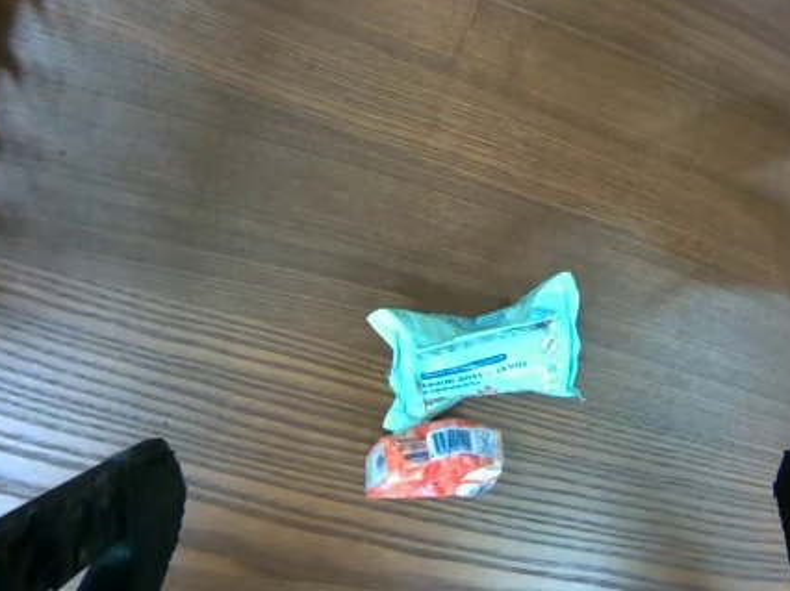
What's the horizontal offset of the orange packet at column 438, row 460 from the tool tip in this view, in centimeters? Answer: Left 2.5 cm.
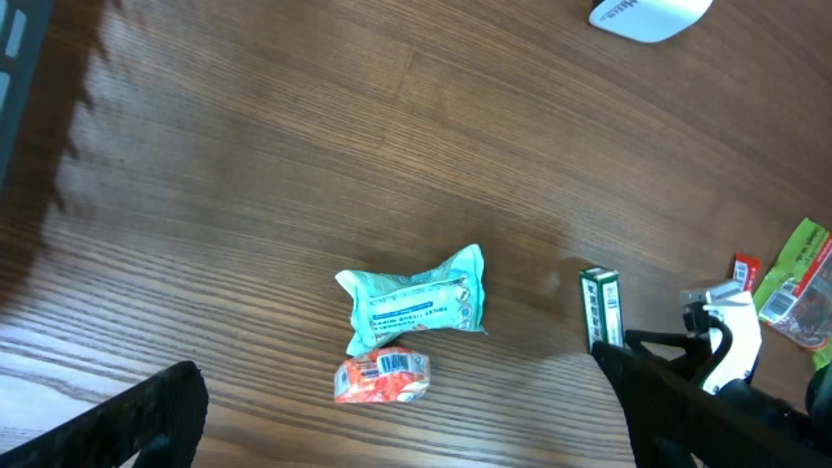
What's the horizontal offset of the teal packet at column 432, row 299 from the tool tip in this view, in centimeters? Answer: Right 1.2 cm.
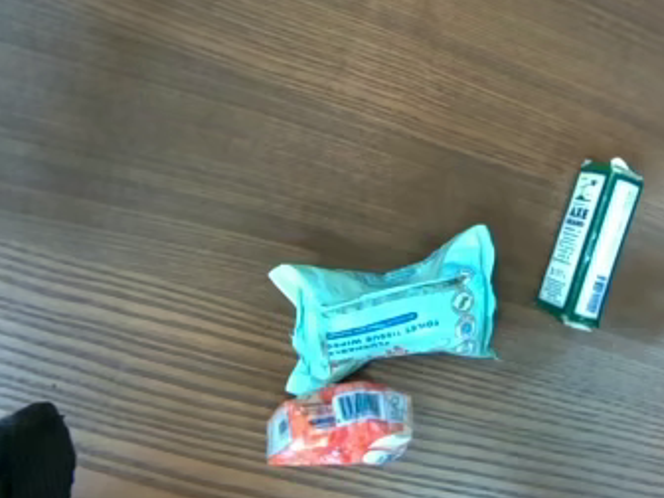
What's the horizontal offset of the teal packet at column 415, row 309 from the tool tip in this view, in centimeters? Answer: Right 1.2 cm.
